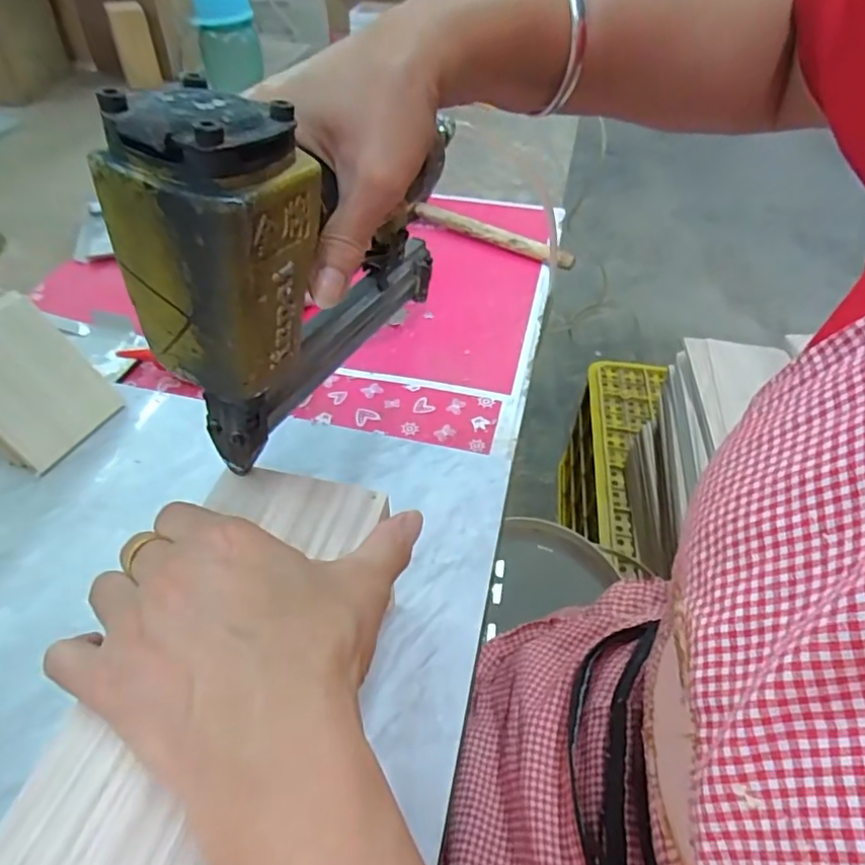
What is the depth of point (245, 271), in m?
0.264
